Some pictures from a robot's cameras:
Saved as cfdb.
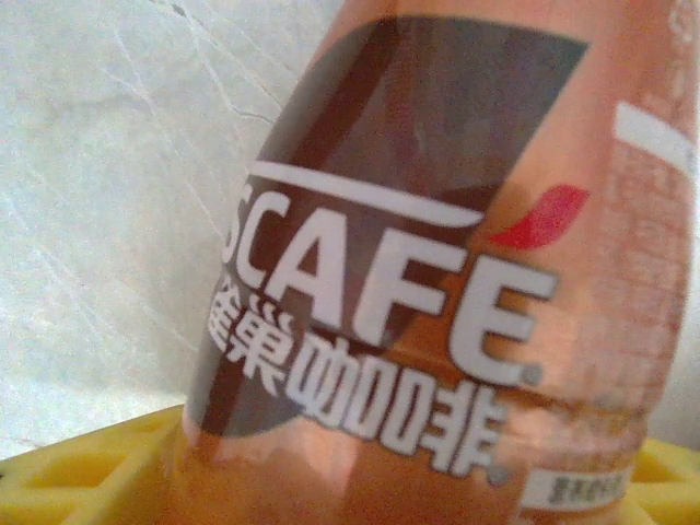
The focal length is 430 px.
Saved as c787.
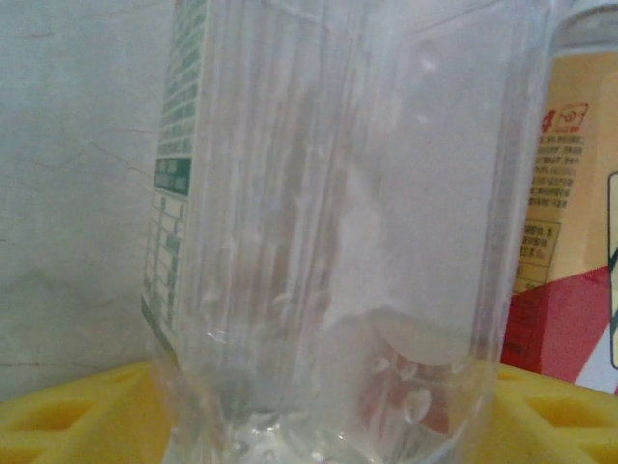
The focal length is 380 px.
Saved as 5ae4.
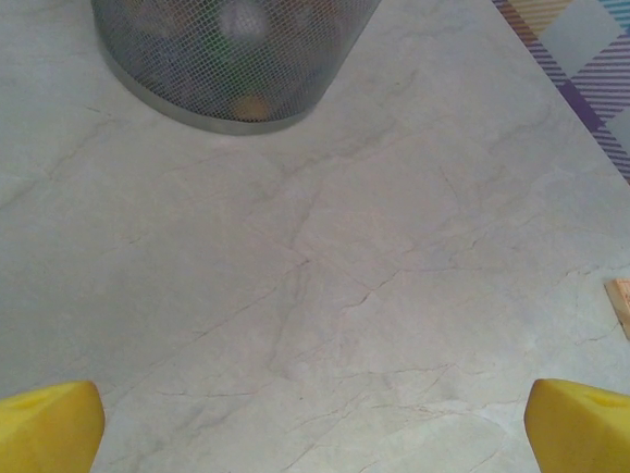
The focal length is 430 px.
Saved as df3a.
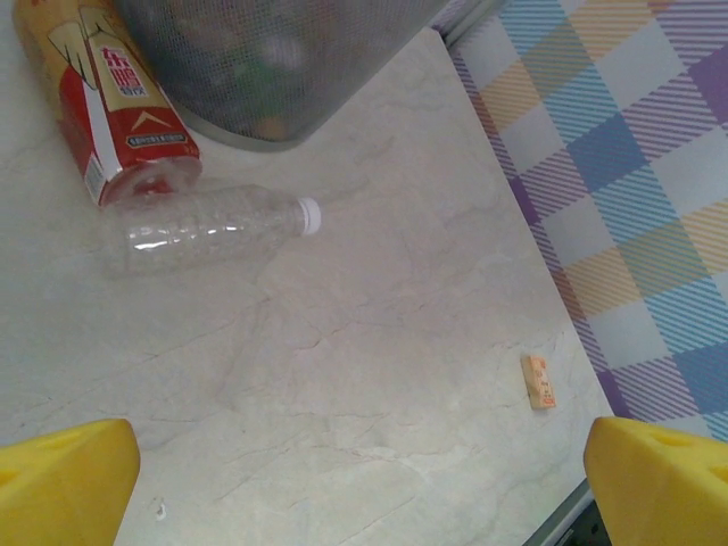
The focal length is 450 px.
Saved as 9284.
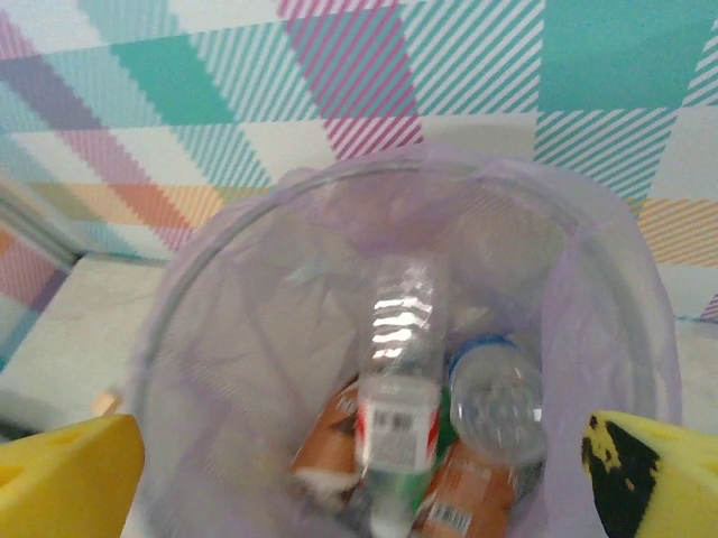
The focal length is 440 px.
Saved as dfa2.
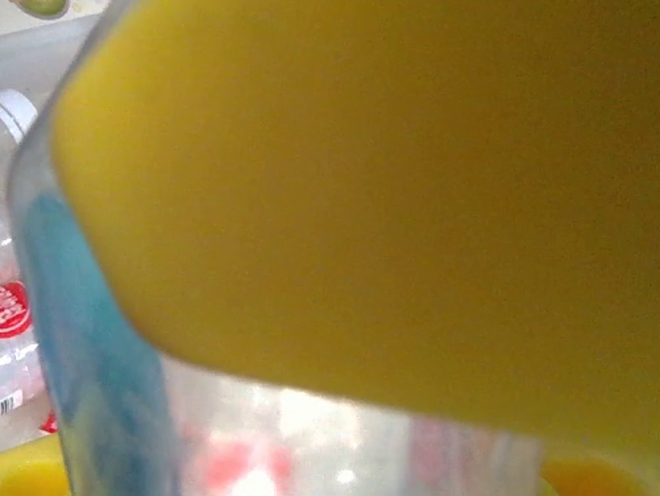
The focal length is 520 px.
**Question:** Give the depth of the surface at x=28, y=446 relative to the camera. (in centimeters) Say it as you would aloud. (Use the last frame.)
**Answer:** Seven centimetres.

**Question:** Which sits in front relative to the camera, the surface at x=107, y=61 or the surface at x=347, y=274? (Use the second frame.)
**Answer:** The surface at x=107, y=61.

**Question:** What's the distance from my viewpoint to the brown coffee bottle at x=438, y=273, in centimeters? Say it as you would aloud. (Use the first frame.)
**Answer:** Five centimetres.

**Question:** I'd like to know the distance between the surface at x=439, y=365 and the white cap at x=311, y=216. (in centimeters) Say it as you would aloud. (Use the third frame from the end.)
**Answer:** Twenty centimetres.

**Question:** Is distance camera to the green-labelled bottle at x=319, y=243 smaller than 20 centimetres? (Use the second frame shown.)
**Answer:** Yes.

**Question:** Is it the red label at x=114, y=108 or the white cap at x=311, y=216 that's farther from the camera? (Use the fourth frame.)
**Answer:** The white cap.

